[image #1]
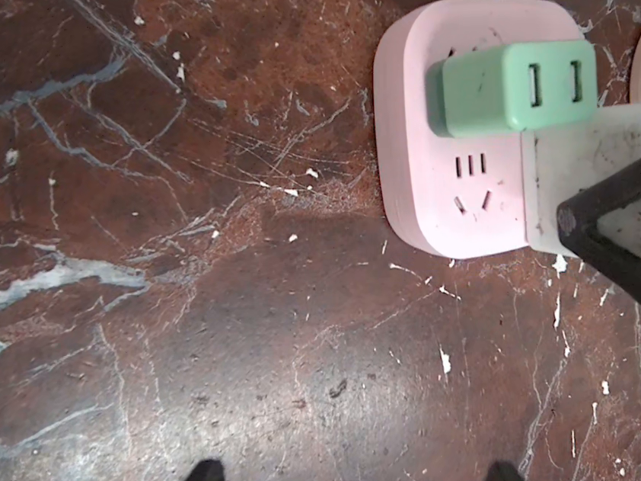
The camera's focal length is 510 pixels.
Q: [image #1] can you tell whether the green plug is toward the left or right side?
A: Right
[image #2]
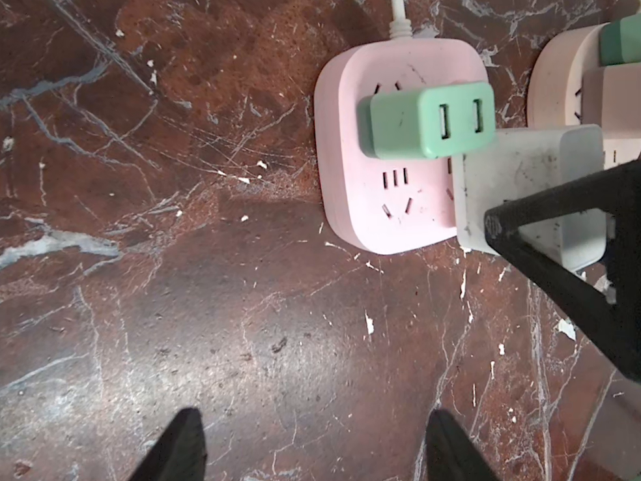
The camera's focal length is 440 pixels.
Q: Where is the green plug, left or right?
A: Right
